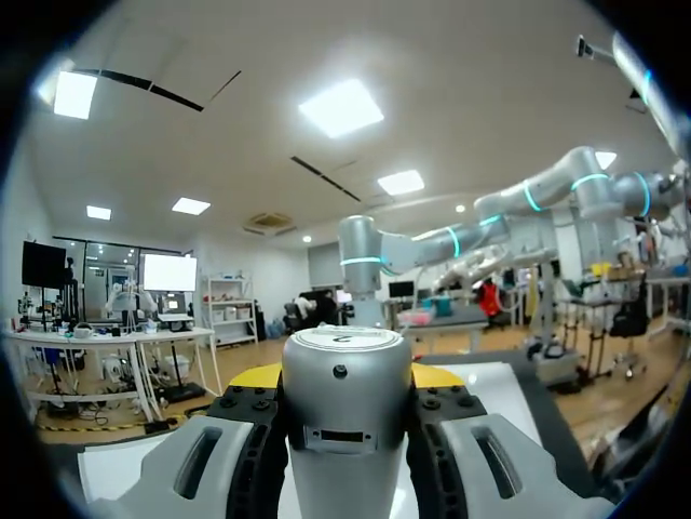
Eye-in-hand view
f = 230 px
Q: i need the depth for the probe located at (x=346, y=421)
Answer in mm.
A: About 66 millimetres from the camera.
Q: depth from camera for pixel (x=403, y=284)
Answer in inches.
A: Estimated at 191.7 inches.
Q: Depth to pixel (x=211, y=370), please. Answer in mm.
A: Close to 2573 millimetres.
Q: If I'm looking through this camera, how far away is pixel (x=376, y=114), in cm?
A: Estimated at 175.9 centimetres.
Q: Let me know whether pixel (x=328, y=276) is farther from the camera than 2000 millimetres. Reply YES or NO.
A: YES
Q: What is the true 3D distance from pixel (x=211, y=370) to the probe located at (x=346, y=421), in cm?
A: The distance is about 349.2 centimetres.
